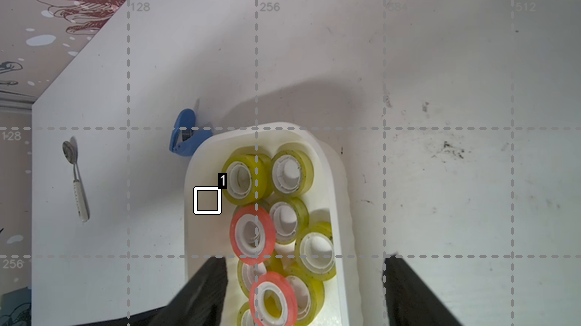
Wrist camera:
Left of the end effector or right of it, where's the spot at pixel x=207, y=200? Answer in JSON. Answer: {"result": "left"}
